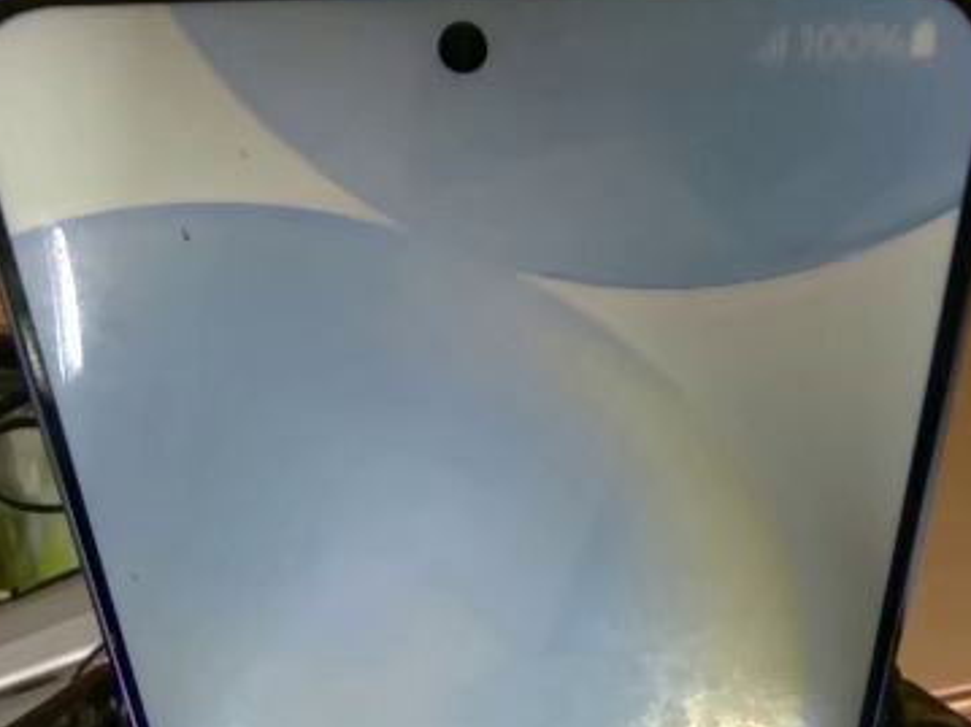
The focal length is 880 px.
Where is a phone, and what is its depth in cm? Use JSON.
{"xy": [482, 241], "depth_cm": 6.6}
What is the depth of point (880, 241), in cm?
6.5
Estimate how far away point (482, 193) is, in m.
0.064
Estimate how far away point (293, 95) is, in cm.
6.2
